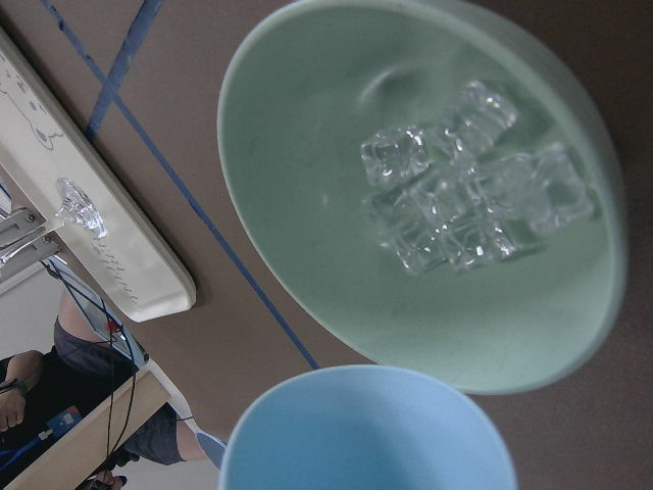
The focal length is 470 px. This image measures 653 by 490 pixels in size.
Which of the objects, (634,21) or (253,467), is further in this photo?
(253,467)

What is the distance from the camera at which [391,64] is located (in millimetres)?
160

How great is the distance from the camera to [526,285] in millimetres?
172

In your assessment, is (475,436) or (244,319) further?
(244,319)

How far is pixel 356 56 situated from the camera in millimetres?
156

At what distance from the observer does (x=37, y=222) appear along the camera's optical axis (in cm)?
60.0

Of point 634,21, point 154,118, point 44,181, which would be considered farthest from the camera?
point 44,181

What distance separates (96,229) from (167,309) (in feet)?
0.365

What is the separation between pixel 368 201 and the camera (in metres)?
0.201

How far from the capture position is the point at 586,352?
140 mm

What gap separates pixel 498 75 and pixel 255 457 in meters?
0.147

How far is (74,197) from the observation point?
18.11 inches

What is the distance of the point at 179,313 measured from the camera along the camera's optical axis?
490 mm

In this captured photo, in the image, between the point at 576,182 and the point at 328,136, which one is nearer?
the point at 576,182

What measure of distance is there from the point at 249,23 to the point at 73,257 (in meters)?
0.518

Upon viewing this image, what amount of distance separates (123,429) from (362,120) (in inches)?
48.63

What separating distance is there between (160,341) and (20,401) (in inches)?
38.07

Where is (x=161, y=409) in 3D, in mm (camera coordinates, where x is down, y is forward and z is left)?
(481, 1408, 490)

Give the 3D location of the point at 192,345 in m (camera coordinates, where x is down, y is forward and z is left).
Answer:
(0.108, 0.527, 0.149)

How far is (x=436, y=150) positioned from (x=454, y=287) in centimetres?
5.6

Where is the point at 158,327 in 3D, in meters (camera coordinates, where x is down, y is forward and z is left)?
(0.094, 0.564, 0.200)

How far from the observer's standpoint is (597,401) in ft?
0.678

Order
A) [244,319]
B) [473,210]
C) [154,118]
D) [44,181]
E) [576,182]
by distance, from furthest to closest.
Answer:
1. [44,181]
2. [244,319]
3. [154,118]
4. [473,210]
5. [576,182]
